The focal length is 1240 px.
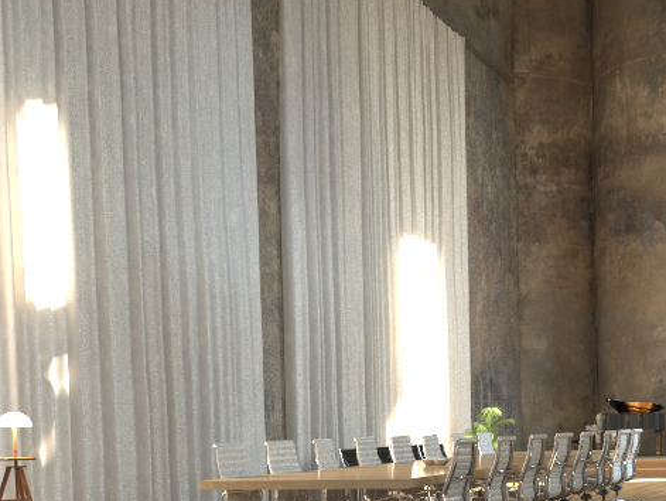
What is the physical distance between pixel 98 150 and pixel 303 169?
513cm

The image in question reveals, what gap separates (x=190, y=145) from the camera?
52.0 ft

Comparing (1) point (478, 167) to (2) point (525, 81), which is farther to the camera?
(2) point (525, 81)

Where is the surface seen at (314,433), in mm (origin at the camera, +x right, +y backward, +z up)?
(-287, -18151, -2641)

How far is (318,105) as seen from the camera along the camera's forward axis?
19.3 metres

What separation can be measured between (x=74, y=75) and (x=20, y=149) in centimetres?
130

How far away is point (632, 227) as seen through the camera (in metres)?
27.8

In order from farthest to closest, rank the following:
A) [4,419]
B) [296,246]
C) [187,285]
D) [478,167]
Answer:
[478,167], [296,246], [187,285], [4,419]

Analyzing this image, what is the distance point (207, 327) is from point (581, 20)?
57.2 ft

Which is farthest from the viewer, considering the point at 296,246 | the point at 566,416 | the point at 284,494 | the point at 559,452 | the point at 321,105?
the point at 566,416

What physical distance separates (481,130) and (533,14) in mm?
4145

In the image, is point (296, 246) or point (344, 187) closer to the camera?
point (296, 246)

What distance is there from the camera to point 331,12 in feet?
65.2

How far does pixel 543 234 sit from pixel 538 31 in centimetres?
452

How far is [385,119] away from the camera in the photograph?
21.6 meters

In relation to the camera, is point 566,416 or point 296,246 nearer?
point 296,246

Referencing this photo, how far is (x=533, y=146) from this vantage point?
2913 centimetres

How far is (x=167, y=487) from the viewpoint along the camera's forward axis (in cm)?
1448

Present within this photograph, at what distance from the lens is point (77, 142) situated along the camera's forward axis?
542 inches

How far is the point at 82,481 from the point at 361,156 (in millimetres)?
9041

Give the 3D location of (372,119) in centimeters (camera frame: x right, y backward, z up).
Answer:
(66, -2103, 206)

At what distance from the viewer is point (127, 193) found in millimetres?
14516

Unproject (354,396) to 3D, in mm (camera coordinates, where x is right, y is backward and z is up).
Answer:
(317, -19508, -2258)
